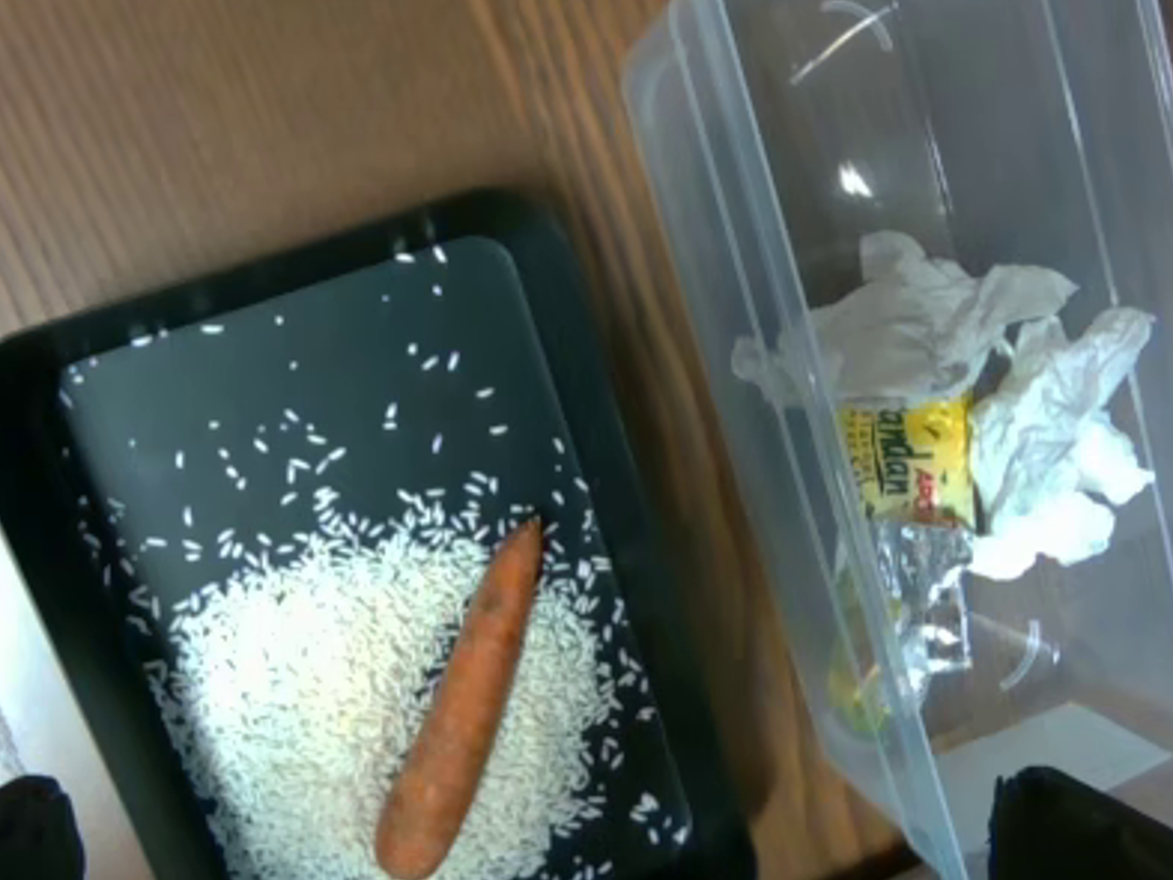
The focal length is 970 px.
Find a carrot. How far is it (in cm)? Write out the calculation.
Position in the image: (437, 783)
Edges: (396, 879), (543, 532)
Apparent size = sqrt((543 - 396)**2 + (879 - 532)**2) = 377 px
True size ~ 12.8 cm
Distance from the camera = focal length * true size / apparent size = 970 * 12.8 / 377 = 32.9 cm
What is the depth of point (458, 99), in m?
0.329
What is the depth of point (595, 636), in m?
0.360
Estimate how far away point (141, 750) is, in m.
0.327
